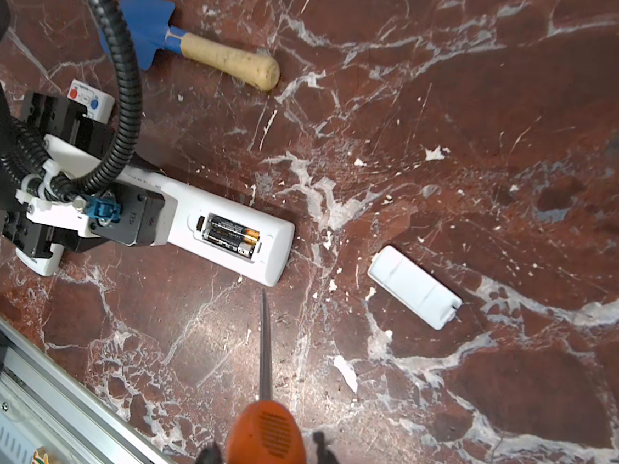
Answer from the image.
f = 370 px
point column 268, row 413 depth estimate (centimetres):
9.8
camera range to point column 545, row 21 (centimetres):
25.6
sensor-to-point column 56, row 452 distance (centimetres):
35.2
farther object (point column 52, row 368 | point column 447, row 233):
point column 52, row 368
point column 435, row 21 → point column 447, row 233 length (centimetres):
13.5
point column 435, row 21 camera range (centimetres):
27.3
